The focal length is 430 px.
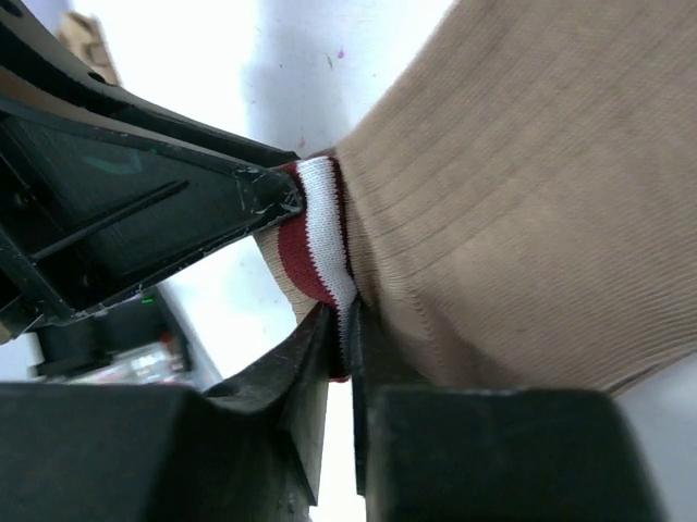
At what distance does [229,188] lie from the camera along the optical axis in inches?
5.22

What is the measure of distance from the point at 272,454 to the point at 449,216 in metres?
0.073

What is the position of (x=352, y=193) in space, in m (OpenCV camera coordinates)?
(-0.002, -0.020, 0.131)

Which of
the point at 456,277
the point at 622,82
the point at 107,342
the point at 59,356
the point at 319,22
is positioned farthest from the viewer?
the point at 107,342

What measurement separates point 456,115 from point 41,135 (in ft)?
0.379

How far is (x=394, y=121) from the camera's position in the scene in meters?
0.115

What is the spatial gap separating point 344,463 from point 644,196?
18.7 centimetres

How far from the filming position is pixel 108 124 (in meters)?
0.121

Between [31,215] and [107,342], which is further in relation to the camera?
[107,342]

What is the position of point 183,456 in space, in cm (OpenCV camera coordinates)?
(-1.6, 1.8, 3.9)

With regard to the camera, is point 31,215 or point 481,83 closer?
point 481,83

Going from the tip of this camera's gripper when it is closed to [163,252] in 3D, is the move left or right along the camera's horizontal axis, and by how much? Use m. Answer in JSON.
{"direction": "left", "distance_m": 0.059}

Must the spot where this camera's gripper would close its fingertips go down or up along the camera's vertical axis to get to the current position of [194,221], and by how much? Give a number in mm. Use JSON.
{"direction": "up", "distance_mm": 30}

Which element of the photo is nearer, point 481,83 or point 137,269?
point 481,83

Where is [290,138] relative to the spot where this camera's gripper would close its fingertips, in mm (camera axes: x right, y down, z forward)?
(-22, -67, 22)

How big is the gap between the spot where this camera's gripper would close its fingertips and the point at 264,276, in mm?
98

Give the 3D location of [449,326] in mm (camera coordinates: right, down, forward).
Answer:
(25, 19, 118)

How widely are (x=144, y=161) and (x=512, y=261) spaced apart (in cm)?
10.7

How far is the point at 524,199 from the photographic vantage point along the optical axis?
0.306 ft

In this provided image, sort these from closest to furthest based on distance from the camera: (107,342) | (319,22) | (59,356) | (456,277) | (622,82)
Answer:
(622,82) < (456,277) < (319,22) < (59,356) < (107,342)

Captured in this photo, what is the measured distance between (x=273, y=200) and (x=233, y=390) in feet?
0.245

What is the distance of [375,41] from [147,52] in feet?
0.870

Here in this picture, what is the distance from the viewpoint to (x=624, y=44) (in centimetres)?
7.0

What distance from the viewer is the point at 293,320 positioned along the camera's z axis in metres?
0.217

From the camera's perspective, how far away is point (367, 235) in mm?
132

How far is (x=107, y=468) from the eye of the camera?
0.030 meters

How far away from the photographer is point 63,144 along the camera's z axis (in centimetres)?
12.3
